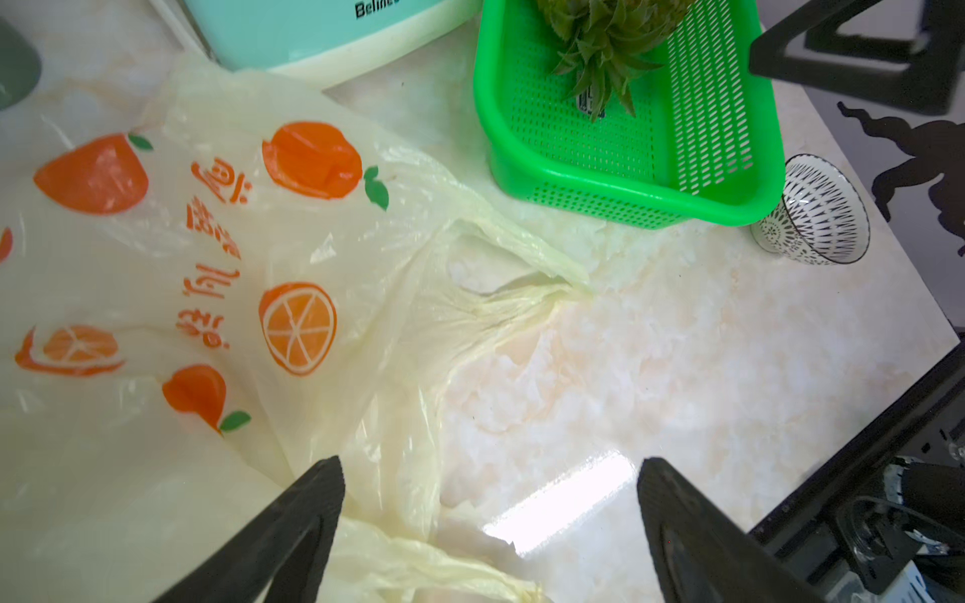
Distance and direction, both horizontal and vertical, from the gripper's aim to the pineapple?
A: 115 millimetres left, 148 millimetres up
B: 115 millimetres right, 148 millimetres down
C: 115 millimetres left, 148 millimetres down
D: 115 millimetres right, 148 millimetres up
D
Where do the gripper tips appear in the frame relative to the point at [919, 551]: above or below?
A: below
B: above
B
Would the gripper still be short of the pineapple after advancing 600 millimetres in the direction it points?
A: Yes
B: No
B
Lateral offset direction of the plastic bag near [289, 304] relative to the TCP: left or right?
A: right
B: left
B
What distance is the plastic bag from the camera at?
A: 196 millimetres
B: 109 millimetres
A
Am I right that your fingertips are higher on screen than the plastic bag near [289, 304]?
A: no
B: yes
A
